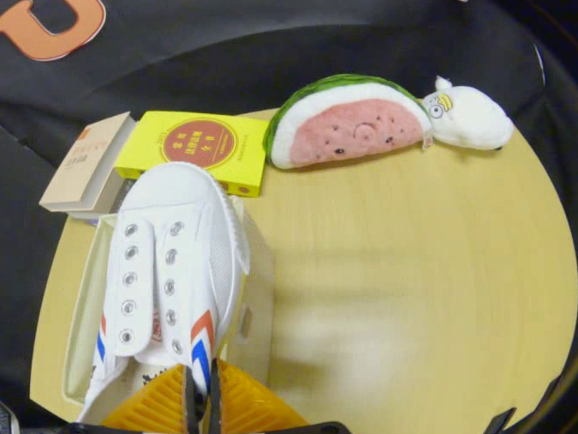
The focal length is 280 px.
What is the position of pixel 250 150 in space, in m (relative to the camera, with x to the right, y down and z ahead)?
(-0.059, -0.126, 0.444)

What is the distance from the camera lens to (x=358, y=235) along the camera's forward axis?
0.39 metres

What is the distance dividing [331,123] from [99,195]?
40.2cm

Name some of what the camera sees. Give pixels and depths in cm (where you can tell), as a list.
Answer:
- watermelon plush (348, 124): 37.7 cm
- white plush (467, 118)
- wooden table (425, 286): 33.3 cm
- tan book (86, 165): 40.0 cm
- yellow book (202, 147): 42.8 cm
- open storage box (258, 303): 27.5 cm

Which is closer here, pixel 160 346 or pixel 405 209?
pixel 160 346

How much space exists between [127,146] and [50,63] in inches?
15.76

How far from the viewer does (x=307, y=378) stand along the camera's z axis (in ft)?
0.94

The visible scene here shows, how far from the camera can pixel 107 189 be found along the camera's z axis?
40.6 cm

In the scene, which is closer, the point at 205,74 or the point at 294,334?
the point at 294,334

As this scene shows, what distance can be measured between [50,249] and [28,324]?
0.33 meters

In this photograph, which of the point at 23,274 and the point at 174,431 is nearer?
the point at 174,431

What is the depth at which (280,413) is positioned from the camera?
3.11 inches

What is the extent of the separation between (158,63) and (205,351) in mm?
625

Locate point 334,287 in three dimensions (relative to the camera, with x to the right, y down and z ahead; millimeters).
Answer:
(64, 104, 355)

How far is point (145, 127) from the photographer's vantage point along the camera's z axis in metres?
0.43

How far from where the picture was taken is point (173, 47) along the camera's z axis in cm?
43.6

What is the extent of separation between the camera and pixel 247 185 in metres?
0.42

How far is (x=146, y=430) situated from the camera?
0.06 metres
